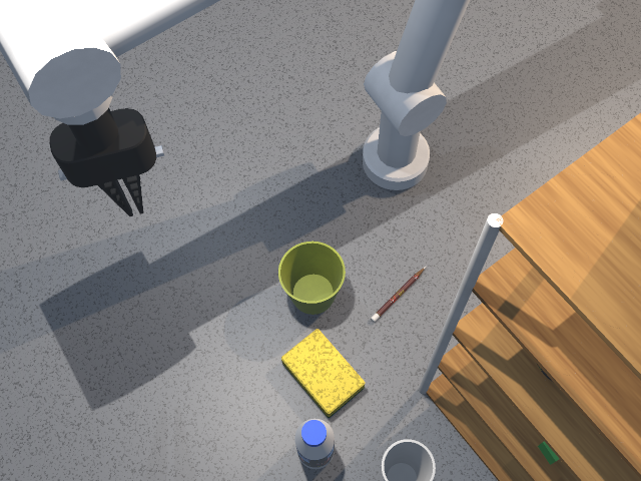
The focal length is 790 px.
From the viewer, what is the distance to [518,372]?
81.8 cm

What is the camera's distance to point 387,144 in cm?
114.4

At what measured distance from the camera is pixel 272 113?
4.187 ft

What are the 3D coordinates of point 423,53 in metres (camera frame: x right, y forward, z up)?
(0.126, 0.963, 0.230)

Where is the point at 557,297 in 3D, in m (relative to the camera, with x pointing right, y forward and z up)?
(0.217, 0.713, -0.052)

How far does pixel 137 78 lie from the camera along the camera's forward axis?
1308 mm

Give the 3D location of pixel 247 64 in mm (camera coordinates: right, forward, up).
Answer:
(-121, 1318, 293)

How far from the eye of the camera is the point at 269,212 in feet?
3.94

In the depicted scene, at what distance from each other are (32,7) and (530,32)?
0.94m

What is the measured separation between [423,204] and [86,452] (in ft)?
1.95

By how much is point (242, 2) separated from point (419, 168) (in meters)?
0.46

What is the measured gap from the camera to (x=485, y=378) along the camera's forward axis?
949 millimetres

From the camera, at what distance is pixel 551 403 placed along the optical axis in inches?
31.65

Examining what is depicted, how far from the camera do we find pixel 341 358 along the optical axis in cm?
107.6

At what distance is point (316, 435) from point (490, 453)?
0.840ft

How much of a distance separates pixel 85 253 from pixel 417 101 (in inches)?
21.17

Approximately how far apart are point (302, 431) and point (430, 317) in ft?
0.93

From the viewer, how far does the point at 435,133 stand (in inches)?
49.48
